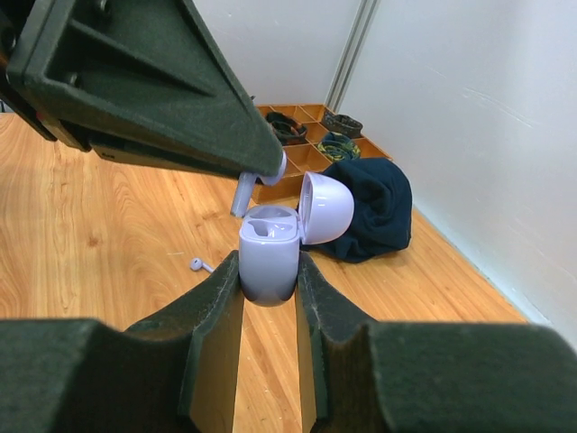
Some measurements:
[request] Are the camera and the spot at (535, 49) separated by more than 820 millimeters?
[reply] no
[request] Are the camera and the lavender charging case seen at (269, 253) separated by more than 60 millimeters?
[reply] yes
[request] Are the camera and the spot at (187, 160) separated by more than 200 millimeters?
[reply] no
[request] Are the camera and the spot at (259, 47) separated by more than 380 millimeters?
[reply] yes
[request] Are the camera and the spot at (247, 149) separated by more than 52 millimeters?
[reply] yes
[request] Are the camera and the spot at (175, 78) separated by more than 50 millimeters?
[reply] yes
